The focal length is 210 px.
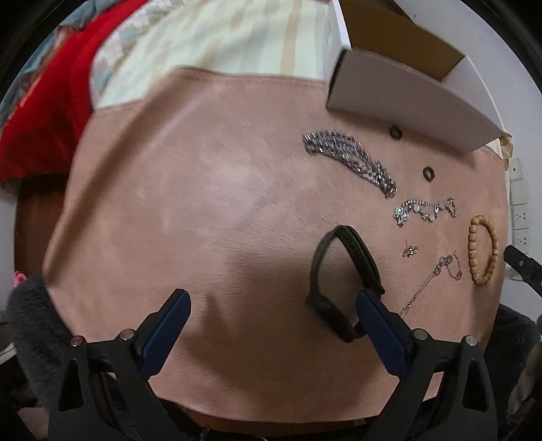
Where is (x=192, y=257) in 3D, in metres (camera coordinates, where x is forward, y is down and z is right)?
(0.137, 0.019, -0.056)

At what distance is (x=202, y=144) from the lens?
0.467 feet

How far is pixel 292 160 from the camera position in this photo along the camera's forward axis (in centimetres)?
14.2

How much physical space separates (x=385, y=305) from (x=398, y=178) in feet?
0.325

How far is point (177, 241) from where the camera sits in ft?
0.451

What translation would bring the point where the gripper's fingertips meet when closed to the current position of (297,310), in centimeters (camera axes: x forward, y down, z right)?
(0.4, 2.0, 1.8)

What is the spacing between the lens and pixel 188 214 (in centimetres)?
13.9

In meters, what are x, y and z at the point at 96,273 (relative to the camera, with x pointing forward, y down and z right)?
(0.134, 0.039, -0.159)

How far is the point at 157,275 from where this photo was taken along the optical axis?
136mm

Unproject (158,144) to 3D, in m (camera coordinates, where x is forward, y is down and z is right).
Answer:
(0.141, -0.070, -0.094)

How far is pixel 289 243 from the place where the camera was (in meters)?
0.138

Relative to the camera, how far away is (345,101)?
0.455ft

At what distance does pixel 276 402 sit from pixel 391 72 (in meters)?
0.260

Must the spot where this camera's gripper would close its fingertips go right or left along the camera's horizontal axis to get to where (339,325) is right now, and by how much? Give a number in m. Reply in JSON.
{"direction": "right", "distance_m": 0.047}

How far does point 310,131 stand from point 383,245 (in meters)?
0.102

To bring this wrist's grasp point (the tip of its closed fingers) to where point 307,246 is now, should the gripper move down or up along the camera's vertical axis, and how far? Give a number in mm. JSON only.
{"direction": "up", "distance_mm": 24}

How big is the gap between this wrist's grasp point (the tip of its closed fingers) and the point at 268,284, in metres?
0.006

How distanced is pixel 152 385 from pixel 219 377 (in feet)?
0.245

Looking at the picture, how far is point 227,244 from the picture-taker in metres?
0.138

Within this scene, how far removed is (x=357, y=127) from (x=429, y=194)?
0.278ft

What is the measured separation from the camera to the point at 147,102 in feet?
0.413

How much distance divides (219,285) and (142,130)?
140 mm
